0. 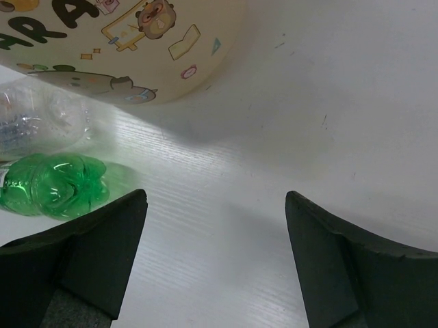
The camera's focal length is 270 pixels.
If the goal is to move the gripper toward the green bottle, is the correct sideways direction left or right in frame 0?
left
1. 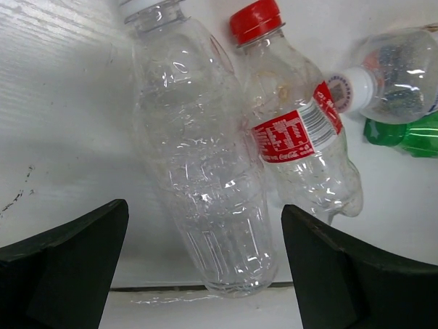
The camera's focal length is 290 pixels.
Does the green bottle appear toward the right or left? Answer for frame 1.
right
